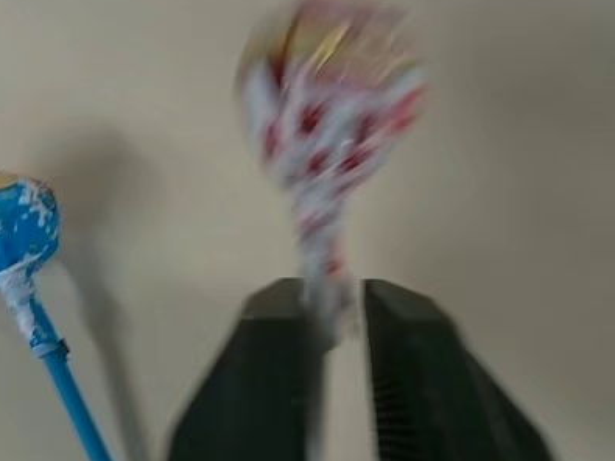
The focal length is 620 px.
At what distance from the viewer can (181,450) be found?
63 millimetres

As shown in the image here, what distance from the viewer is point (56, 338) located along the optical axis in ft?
0.44

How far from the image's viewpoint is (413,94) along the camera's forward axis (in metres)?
0.09

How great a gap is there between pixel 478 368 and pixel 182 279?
8.6cm

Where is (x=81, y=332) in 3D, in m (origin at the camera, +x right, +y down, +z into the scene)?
(-0.054, 0.024, 0.143)

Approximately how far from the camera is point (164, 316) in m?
0.14

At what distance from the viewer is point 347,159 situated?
91 mm

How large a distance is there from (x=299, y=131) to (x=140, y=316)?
0.238ft

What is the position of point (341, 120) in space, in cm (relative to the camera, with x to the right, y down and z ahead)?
(0.5, -1.6, 8.9)

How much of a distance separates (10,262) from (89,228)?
0.02 m

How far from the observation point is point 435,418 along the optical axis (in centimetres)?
6.5

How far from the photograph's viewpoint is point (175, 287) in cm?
14.2

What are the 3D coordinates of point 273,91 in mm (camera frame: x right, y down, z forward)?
(-5, -21, 91)

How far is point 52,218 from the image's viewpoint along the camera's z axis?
5.39 inches

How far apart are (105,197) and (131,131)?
1.9 centimetres

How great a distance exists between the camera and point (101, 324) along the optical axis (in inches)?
5.62

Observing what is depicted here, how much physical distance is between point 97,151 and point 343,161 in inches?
3.57
